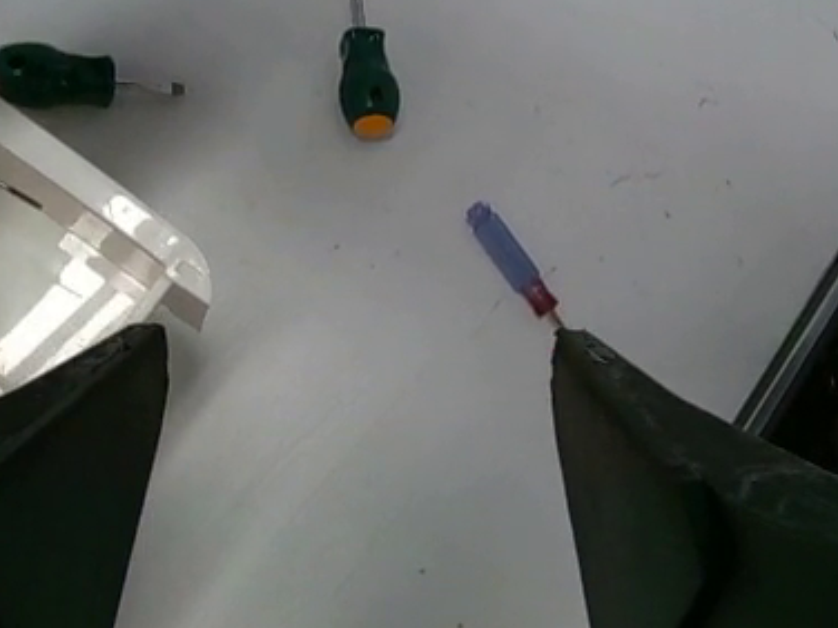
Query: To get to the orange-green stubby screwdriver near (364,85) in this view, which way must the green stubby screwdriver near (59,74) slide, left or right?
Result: Right.
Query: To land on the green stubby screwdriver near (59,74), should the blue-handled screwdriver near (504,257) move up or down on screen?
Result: Up.
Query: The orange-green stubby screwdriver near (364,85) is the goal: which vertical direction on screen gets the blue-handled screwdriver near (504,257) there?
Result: Up.
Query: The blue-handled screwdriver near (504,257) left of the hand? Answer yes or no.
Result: No.
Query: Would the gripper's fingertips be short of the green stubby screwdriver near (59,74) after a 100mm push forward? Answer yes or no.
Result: Yes.
